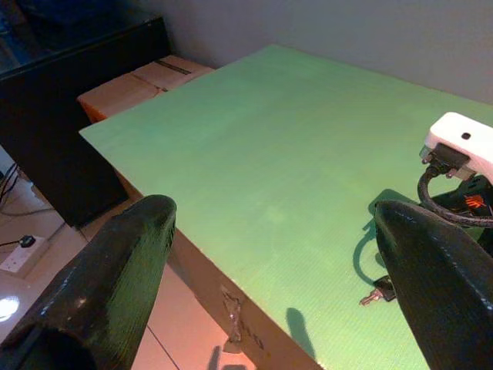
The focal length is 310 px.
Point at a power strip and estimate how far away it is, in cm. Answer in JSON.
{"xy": [21, 261], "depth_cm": 89.7}
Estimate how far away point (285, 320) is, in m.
0.261
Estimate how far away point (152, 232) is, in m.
0.079
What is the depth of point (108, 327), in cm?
6.0
